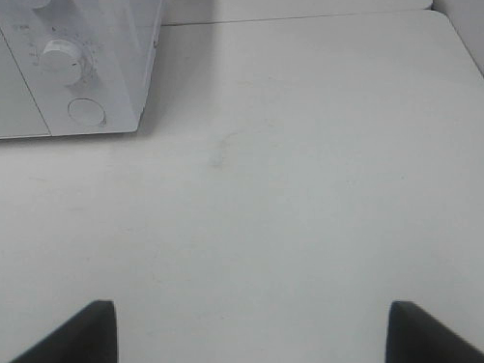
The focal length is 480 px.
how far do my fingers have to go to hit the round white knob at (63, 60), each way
16.1 cm left, 4.1 cm up, 35.1 cm forward
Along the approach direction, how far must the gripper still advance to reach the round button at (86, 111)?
40.0 cm
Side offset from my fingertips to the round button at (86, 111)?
16.2 cm left
